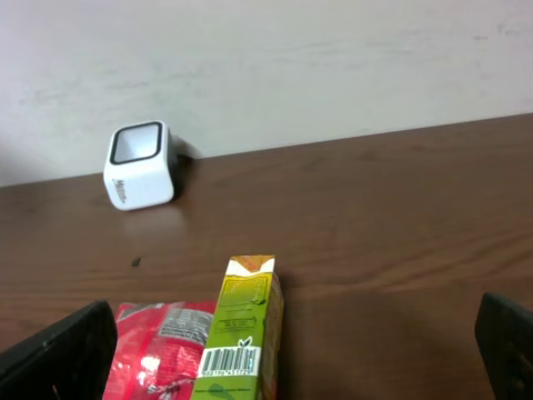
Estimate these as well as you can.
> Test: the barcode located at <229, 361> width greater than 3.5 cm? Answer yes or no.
no
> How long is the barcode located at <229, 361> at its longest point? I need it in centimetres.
approximately 3.4 cm
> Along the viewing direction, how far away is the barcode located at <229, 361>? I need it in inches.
approximately 8.5 in
